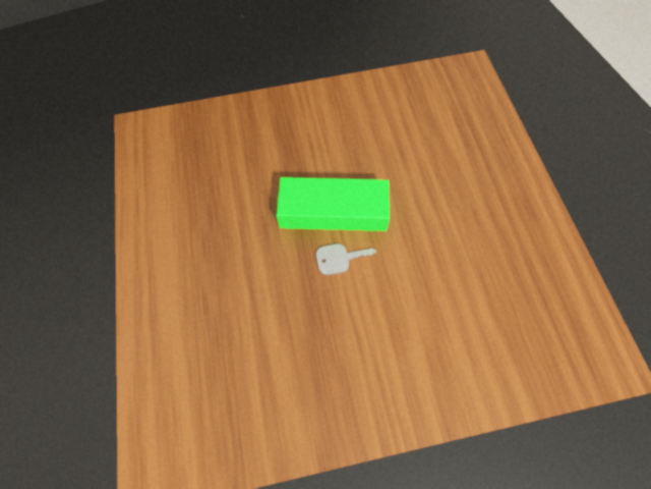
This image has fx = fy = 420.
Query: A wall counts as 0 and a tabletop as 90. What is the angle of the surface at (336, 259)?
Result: roughly 90 deg
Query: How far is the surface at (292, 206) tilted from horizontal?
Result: roughly 0 deg
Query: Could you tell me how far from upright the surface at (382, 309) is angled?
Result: roughly 90 deg
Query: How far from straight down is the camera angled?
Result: roughly 24 deg
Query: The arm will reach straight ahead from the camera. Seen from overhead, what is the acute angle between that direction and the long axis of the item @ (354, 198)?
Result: roughly 85 deg
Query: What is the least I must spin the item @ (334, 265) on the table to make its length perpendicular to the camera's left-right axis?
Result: roughly 82 deg
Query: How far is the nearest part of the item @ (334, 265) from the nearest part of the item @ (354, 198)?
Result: roughly 0.016 m
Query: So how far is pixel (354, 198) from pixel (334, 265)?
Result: roughly 0.063 m
